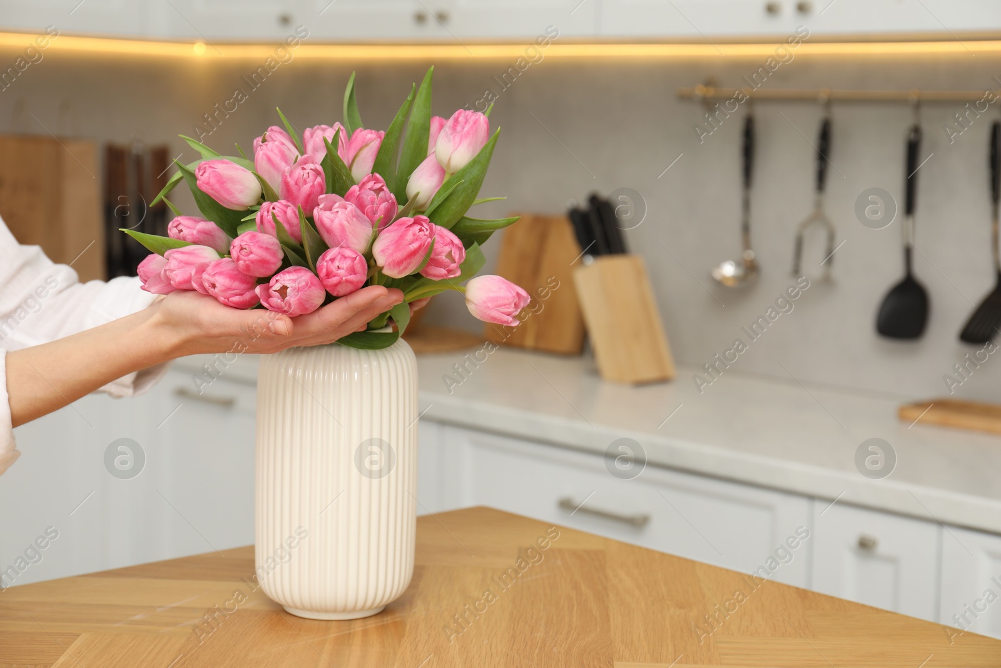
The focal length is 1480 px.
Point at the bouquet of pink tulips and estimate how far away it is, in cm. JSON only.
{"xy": [338, 218], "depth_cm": 110.5}
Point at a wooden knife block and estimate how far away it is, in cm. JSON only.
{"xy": [624, 320], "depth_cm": 217.2}
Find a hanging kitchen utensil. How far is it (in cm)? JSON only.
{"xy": [908, 290], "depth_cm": 207.7}
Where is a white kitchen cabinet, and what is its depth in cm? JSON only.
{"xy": [633, 505], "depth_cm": 185.2}
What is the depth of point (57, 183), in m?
2.49
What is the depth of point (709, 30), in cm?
198.0
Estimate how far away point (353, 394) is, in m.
1.19
